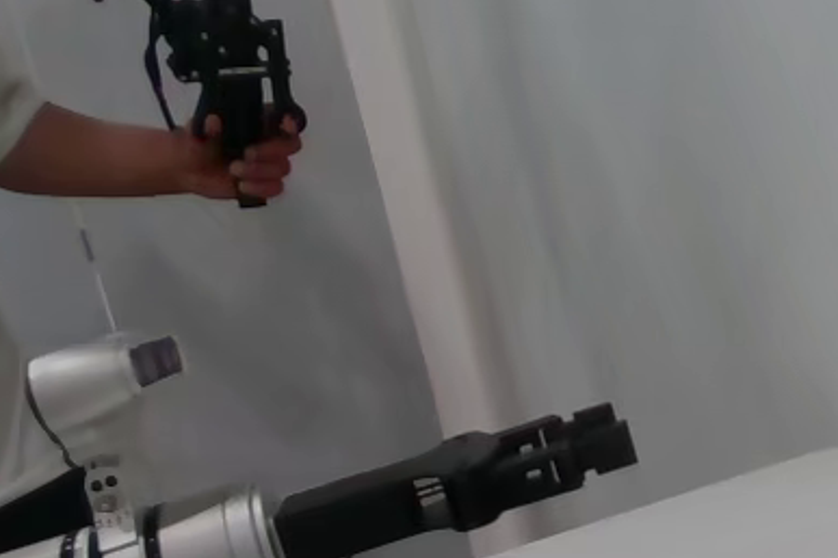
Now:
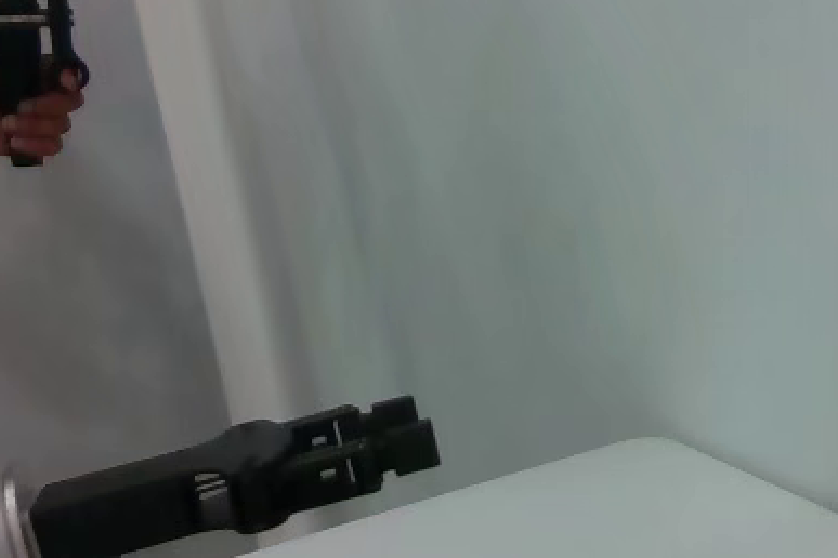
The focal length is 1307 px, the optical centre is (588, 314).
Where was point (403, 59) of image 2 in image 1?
[590, 87]
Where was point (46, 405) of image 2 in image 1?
[280, 430]
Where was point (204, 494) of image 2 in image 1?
[424, 499]
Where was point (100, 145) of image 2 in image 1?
[318, 186]
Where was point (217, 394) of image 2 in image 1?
[431, 412]
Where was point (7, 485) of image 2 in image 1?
[254, 495]
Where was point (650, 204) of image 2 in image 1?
[833, 213]
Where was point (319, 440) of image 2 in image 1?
[526, 447]
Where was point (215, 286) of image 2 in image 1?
[426, 312]
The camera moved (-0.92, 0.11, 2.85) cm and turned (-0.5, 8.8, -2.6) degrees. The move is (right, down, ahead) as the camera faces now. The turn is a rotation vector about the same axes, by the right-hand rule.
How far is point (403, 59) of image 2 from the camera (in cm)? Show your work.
Same point in image 1: (590, 87)
Lens distortion: small
Without the rotation = (590, 87) rotated by (0.5, -8.8, 2.6) degrees = (398, 68)
Disparity in y = 68 − 59 = 9 px, too small to triangulate
Depth ≈ 102.4 cm
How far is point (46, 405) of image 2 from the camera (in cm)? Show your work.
Same point in image 1: (280, 430)
Lens distortion: small
Without the rotation = (280, 430) rotated by (0.5, -8.8, 2.6) degrees = (54, 405)
Disparity in x = 54 − 46 = 8 px, too small to triangulate
Depth ≈ 156.3 cm
